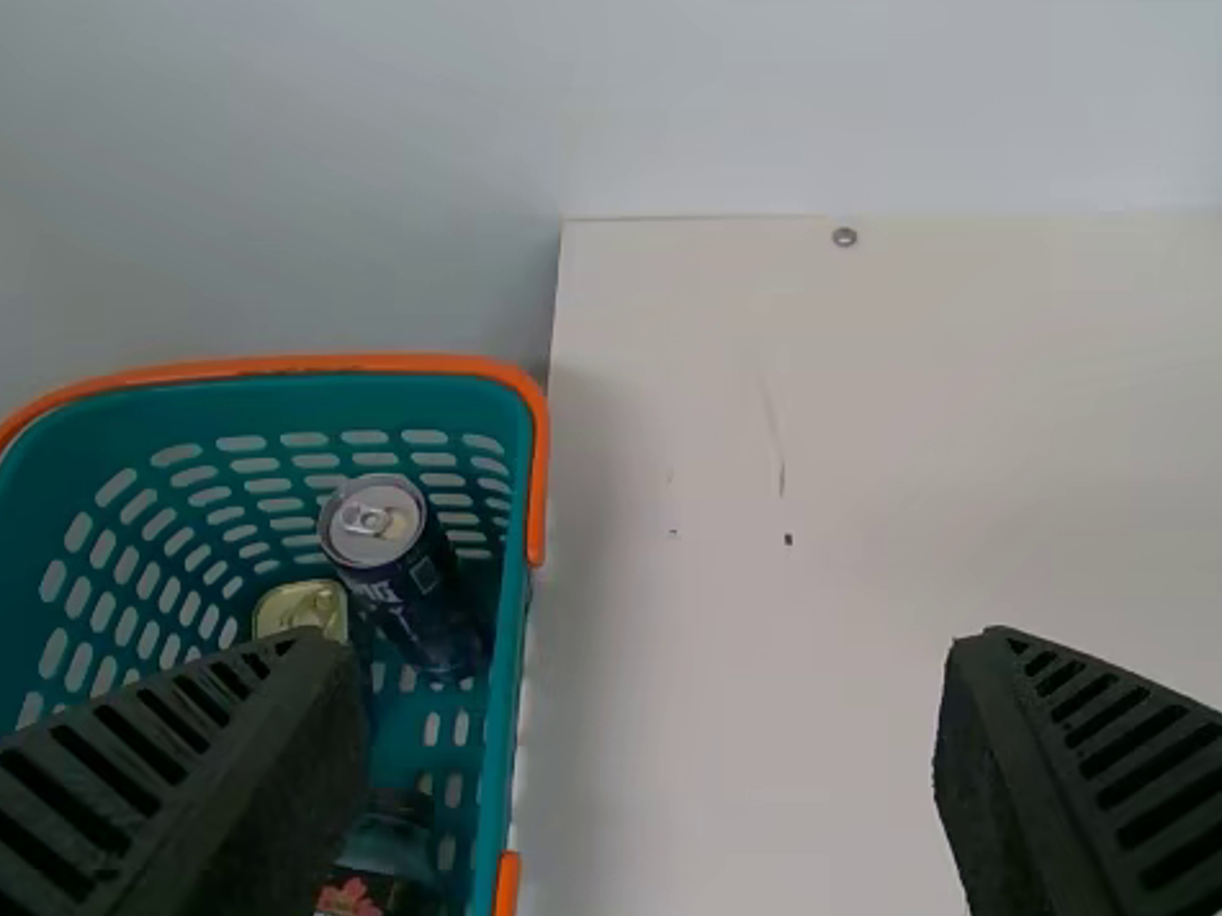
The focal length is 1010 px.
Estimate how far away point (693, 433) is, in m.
0.537
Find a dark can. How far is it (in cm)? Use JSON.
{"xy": [389, 549], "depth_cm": 49.3}
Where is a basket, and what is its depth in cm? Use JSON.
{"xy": [124, 518], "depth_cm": 53.5}
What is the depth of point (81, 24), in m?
0.491
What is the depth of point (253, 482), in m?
0.572
